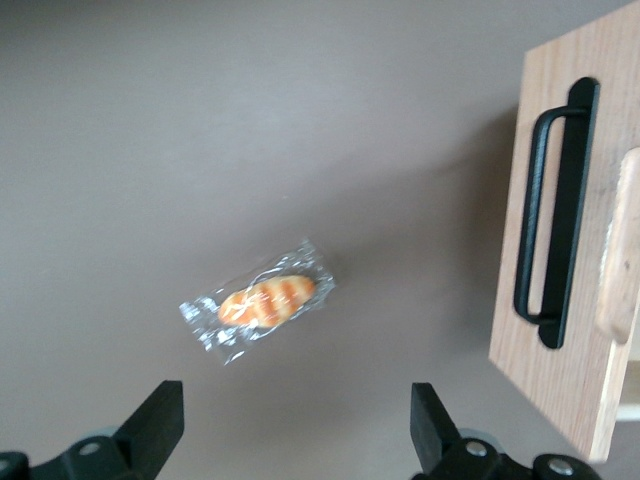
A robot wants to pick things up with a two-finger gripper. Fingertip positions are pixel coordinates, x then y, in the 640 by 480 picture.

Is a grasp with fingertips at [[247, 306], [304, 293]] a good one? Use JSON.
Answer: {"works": false, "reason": "too_narrow"}

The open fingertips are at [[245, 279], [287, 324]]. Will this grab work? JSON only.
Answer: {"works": true}

